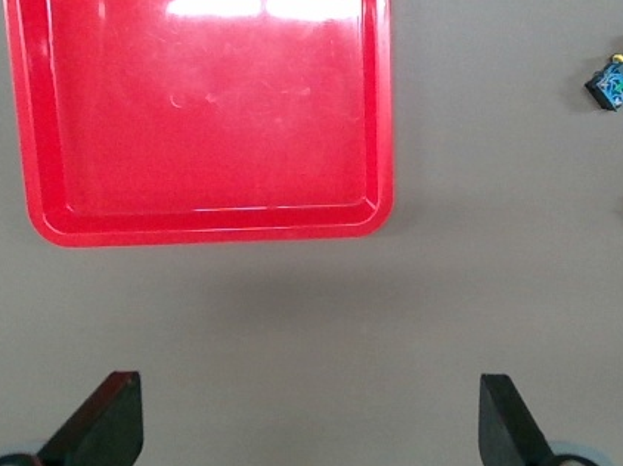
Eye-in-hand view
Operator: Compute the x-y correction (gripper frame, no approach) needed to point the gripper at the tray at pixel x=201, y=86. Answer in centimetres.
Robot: Left by 12.9 cm / up by 10.8 cm
